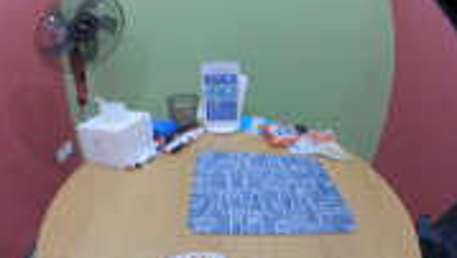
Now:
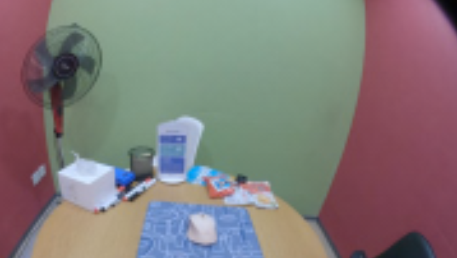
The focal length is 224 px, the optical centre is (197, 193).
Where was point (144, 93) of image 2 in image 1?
[174, 52]
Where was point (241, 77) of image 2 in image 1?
[278, 32]
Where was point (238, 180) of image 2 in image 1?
[298, 129]
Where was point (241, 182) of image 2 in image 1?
[302, 131]
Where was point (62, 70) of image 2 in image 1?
[81, 31]
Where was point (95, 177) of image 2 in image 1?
[126, 124]
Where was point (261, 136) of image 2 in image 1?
[306, 94]
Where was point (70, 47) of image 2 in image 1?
[87, 9]
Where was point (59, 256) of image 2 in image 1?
[78, 228]
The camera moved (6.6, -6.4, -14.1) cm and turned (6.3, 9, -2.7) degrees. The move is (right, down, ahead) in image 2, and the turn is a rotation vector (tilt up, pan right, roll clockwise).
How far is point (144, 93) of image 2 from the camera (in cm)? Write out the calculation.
Same point in image 1: (174, 52)
Lens distortion: too large to triangulate
Depth ≈ 134.4 cm
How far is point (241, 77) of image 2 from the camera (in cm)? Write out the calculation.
Same point in image 1: (278, 32)
Lens distortion: too large to triangulate
Depth ≈ 129.7 cm
